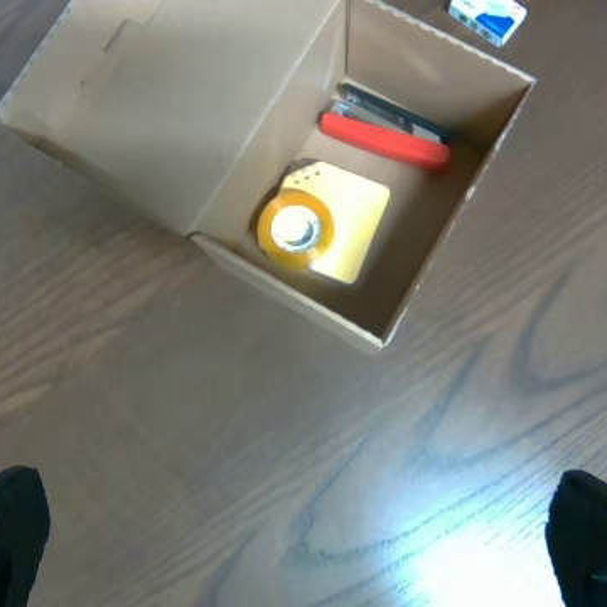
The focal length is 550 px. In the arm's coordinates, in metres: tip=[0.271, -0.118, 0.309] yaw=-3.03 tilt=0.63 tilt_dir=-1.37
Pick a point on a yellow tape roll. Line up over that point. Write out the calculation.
Yellow tape roll: at (297, 218)
Where the gripper would land: (318, 422)
Error right in the image ≈ -0.016 m
Error up in the image ≈ 0.148 m
Image right, in the arm's axes = (cos(yaw), sin(yaw)) = (cos(-3.03), sin(-3.03)) = (-0.994, -0.111)
Image up, in the arm's axes = (-sin(yaw), cos(yaw)) = (0.111, -0.994)
Move = error right · image right + error up · image up = -0.016 · (-0.994, -0.111) + 0.148 · (0.111, -0.994) = (0.032, -0.145) m
New position = tip + move = (0.271, -0.118) + (0.032, -0.145) = (0.303, -0.263) m
Length of the move = √(0.032² + (-0.145)²) = 0.148 m
Already lined up (within 0.02 m)? 0.148 ≥ 0.02, so no
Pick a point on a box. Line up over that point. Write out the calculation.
Box: at (171, 93)
Where the gripper would land: (318, 422)
Error right in the image ≈ -0.094 m
Error up in the image ≈ 0.212 m
Image right, in the arm's axes = (cos(yaw), sin(yaw)) = (cos(-3.03), sin(-3.03)) = (-0.994, -0.111)
Image up, in the arm's axes = (-sin(yaw), cos(yaw)) = (0.111, -0.994)
Move = error right · image right + error up · image up = -0.094 · (-0.994, -0.111) + 0.212 · (0.111, -0.994) = (0.117, -0.200) m
New position = tip + move = (0.271, -0.118) + (0.117, -0.200) = (0.388, -0.318) m
Length of the move = √(0.117² + (-0.200)²) = 0.232 m
Already lined up (within 0.02 m)? 0.232 ≥ 0.02, so no
